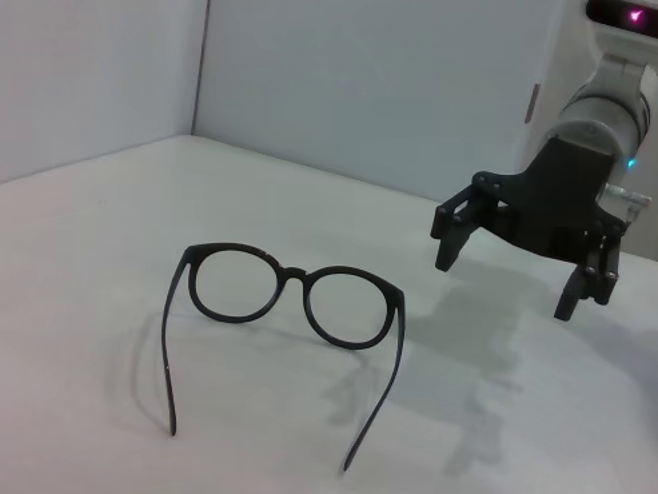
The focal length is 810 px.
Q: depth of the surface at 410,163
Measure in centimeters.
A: 93.0 cm.
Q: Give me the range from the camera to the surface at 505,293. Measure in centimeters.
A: 69.9 cm.
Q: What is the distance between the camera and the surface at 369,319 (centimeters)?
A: 59.1 cm.
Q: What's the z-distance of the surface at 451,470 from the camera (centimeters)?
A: 43.0 cm.
